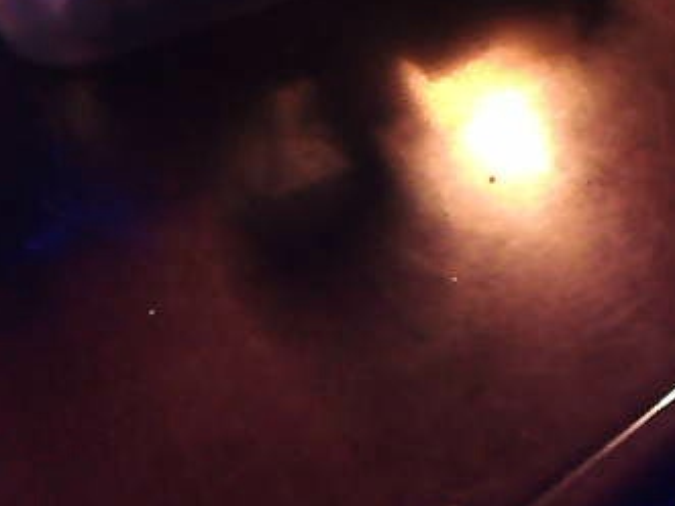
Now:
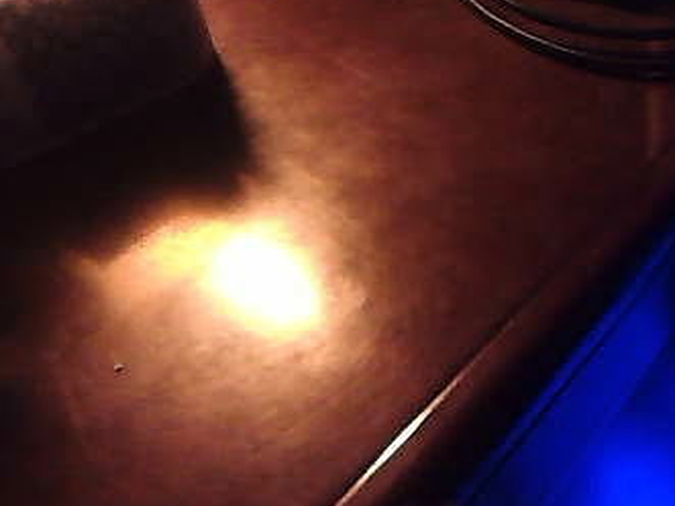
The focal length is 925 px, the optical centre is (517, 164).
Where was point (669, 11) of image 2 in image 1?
out of view
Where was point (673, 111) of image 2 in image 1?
out of view
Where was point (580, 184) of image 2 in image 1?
out of view
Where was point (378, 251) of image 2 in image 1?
out of view
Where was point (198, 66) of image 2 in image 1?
out of view
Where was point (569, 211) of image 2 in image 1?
out of view
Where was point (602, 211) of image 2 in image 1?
out of view
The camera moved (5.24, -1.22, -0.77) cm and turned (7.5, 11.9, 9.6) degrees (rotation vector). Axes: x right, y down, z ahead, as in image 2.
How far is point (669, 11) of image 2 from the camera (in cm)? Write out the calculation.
In image 1: out of view, so can't triangulate
Depth ≈ 39.0 cm
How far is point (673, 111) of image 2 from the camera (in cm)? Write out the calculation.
In image 1: out of view, so can't triangulate
Depth ≈ 33.3 cm
